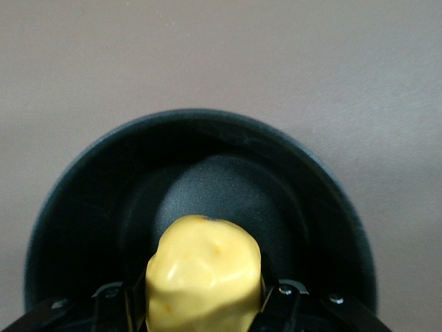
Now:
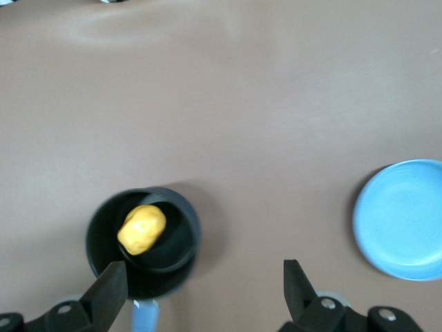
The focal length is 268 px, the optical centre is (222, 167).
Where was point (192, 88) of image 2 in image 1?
out of view
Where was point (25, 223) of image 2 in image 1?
out of view
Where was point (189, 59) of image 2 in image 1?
out of view
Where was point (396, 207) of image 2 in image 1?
out of view
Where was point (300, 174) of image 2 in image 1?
out of view
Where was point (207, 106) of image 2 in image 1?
out of view
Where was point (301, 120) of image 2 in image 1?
out of view
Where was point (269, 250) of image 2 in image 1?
out of view
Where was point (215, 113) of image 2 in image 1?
out of view
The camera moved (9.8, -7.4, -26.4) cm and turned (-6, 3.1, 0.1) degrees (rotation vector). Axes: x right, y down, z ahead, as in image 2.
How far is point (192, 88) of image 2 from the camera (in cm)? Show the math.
Match in image 1: out of view, so can't triangulate
Estimated depth ≈ 46.8 cm
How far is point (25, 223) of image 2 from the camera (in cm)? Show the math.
Match in image 1: out of view, so can't triangulate
Estimated depth ≈ 49.3 cm
